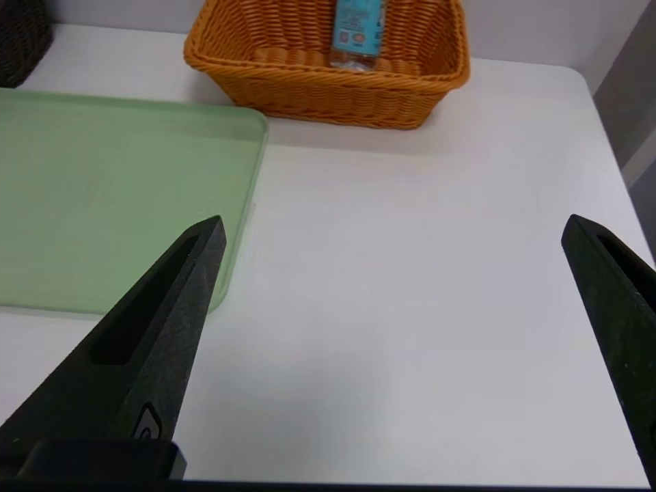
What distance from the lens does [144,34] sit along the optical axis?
0.623m

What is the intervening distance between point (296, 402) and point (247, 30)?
46.1 centimetres

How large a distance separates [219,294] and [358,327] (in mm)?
123

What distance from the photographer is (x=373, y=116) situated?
496 mm

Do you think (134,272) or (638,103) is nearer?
(134,272)

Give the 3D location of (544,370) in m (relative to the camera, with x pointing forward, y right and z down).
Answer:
(0.350, 0.177, 0.101)

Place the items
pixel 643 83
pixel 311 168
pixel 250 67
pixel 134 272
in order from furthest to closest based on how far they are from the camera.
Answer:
pixel 643 83
pixel 311 168
pixel 250 67
pixel 134 272

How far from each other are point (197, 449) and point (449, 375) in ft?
0.645

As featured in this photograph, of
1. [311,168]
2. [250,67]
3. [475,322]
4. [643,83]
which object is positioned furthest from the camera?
[643,83]

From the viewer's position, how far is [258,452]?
31.9 cm

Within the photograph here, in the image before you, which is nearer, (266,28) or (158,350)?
(158,350)

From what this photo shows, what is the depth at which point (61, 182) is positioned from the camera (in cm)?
46.4

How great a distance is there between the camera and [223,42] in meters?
0.516

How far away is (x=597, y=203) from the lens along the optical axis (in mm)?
450

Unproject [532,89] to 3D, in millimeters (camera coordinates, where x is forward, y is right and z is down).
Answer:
(560, 266, -203)

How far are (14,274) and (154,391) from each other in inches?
16.00

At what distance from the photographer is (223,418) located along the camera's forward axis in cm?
33.3

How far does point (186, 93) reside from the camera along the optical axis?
1.800ft

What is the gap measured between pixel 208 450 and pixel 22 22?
54.1 centimetres

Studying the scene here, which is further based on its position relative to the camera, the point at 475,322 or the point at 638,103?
the point at 638,103

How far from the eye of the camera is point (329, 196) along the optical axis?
1.498 feet

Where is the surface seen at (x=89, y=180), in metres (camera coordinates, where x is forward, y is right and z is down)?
(0.466, -0.243, -0.067)

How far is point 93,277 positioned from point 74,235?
0.054 meters
